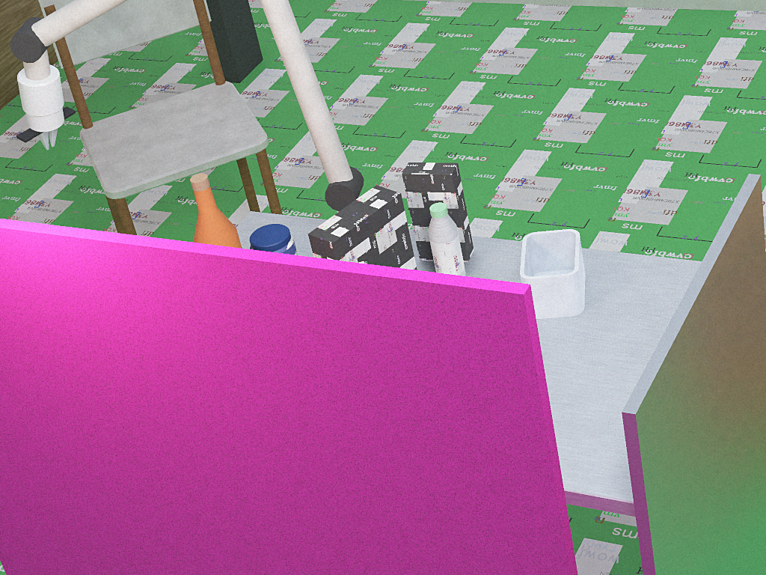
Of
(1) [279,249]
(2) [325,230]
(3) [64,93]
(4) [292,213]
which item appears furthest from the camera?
(3) [64,93]

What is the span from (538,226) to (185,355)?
242.1cm

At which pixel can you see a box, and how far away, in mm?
(431, 192), 2868 mm

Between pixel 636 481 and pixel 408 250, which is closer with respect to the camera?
pixel 636 481

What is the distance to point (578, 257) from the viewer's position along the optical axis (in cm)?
273.6

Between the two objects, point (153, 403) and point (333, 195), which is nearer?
point (153, 403)

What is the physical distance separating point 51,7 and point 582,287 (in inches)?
80.01

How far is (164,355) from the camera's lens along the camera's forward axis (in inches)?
85.94

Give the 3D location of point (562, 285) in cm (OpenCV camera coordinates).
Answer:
(29.8, -0.3, 271.1)

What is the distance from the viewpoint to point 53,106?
2939mm

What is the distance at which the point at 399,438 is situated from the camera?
2.071 m

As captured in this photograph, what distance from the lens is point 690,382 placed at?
244.6 centimetres

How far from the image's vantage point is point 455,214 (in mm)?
2880

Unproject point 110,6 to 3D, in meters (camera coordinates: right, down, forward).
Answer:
(-0.465, -0.479, 2.794)

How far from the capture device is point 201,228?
2779mm

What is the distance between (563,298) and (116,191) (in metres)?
1.720

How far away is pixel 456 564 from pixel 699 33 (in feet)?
11.126

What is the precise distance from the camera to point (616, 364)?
2.617 m
